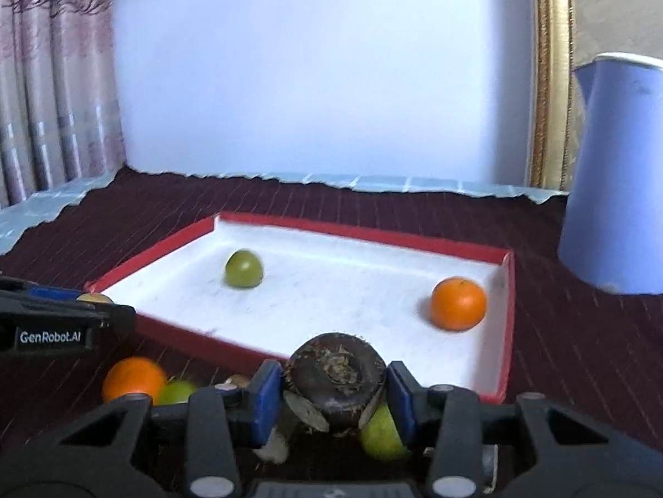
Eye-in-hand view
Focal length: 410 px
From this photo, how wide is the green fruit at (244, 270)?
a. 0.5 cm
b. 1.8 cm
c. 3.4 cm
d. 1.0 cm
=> c. 3.4 cm
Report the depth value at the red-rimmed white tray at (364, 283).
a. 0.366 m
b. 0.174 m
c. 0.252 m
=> a. 0.366 m
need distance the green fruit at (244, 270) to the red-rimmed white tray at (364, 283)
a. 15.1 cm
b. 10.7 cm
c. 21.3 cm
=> b. 10.7 cm
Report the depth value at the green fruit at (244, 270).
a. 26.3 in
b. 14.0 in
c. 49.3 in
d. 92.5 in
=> b. 14.0 in
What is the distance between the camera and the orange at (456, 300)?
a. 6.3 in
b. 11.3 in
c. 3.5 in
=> b. 11.3 in
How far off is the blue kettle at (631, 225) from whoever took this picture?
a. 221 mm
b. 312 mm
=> b. 312 mm
